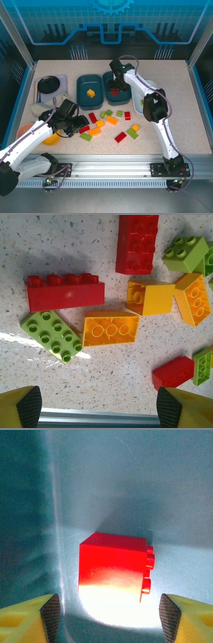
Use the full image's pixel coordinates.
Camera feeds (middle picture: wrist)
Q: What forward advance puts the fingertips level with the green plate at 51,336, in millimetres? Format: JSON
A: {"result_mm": 87}
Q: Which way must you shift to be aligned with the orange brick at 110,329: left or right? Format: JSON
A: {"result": "right"}
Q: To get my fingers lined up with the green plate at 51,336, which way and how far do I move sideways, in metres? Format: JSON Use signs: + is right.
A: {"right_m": -0.05}
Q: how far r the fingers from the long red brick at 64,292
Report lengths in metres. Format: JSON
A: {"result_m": 0.09}
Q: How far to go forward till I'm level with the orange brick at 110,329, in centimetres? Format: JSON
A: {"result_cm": 10}
